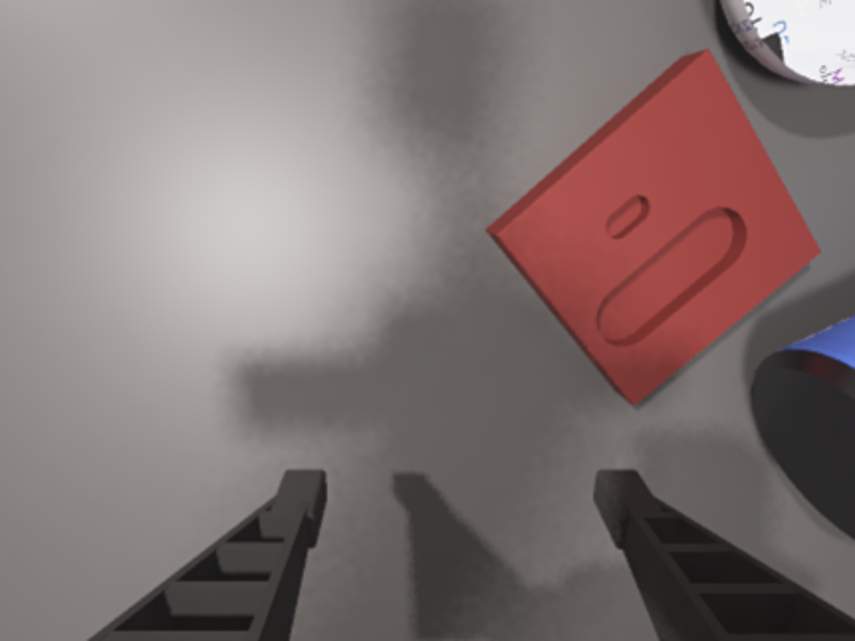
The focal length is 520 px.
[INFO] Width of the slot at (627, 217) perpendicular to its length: 0.8 cm
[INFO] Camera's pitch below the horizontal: 71°
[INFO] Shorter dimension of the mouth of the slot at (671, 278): 1.9 cm
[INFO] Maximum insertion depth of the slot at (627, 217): 0.4 cm
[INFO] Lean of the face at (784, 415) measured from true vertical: 0°
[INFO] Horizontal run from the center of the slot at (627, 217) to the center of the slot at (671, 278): 2.4 cm
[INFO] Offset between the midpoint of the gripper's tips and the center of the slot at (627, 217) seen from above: 7.7 cm
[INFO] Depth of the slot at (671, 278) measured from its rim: 0.6 cm
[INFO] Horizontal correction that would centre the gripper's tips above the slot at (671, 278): 7.9 cm
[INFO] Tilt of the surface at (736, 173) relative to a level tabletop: 0°
